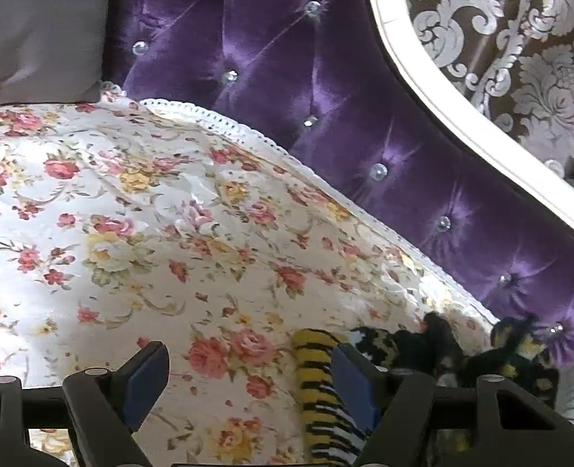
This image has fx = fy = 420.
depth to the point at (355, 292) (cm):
31.7
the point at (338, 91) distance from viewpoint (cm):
40.4
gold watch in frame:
false
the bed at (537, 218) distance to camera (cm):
38.8
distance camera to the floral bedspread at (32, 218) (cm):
20.4
